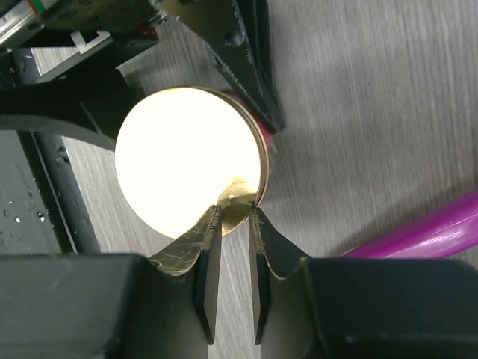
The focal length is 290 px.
How far is it from the fingertips to the gold lid at column 191, row 153, in inches? Answer: 1.5 inches.
